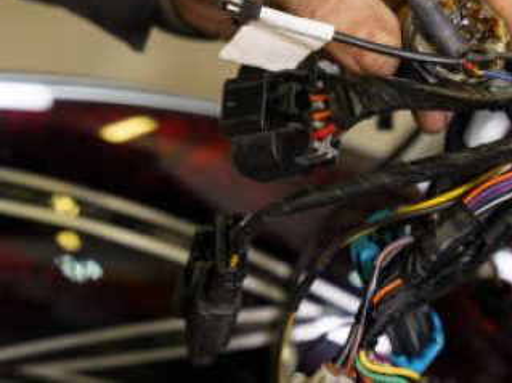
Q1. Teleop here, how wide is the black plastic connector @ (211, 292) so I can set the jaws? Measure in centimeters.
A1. 2.3 centimeters

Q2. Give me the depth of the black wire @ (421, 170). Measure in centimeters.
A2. 71.7 centimeters

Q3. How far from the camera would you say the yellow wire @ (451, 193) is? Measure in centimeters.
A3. 73.6 centimeters

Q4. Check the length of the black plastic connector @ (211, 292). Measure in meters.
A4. 0.056 meters

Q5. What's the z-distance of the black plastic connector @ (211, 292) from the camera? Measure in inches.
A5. 29.4 inches

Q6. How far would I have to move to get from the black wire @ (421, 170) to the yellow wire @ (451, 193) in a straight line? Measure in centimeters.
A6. 2.4 centimeters

